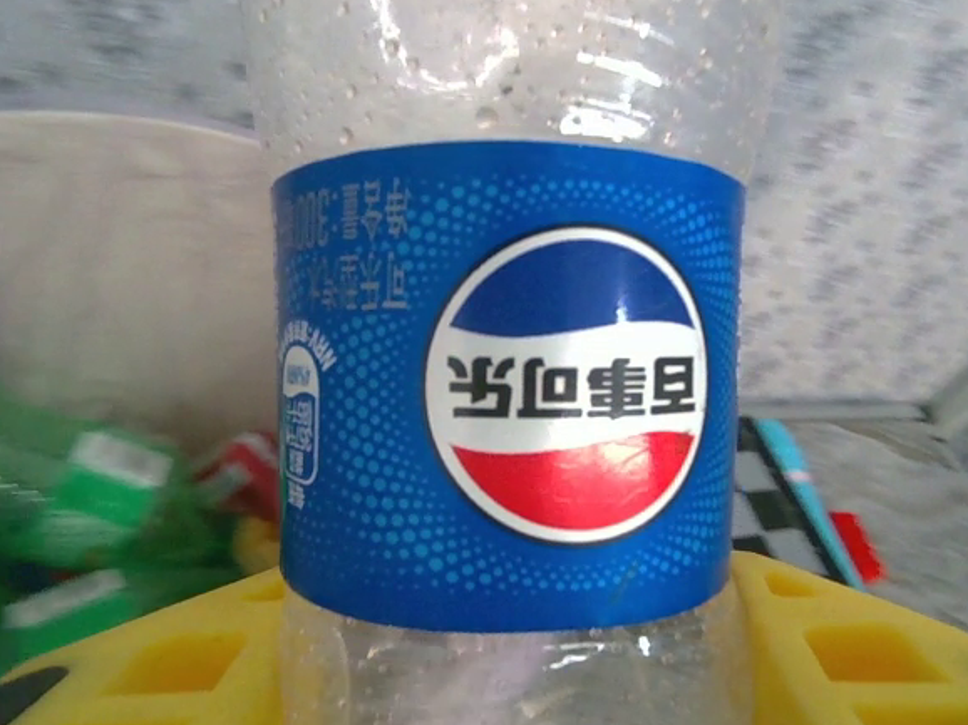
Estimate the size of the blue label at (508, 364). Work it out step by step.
Physical size ≈ 4.4 cm
Edge pixels: (508, 143), (508, 630)
Size in the image = 630 - 143 = 487 px
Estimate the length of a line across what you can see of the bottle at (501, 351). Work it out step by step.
Physical size ≈ 5.0 cm
Edge pixels: (278, 351), (736, 351)
Size in the image = 736 - 278 = 458 px
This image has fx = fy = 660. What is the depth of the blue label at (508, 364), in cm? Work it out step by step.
Distance from the camera = focal length · physical size / size in the image = 660 · 4.4 / 487 = 6.0 cm
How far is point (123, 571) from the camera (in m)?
0.255
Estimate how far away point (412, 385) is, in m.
0.061
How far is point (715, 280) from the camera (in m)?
0.069
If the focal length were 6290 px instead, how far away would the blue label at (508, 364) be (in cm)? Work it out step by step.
Distance from the camera = focal length · physical size / size in the image = 6290 · 4.4 / 487 = 56.8 cm
